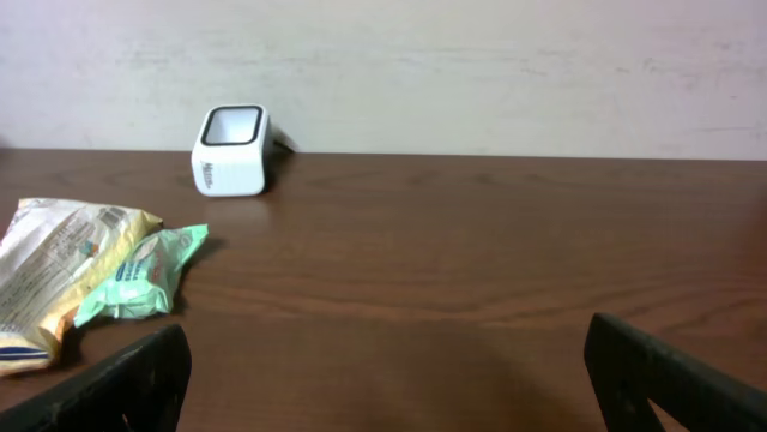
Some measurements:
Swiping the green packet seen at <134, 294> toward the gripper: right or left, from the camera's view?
right
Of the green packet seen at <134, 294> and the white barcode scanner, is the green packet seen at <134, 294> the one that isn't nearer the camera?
no
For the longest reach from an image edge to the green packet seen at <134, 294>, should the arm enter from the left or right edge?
right
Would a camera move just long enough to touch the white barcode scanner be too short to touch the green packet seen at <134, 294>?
no
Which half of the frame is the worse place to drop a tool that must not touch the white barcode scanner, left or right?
left
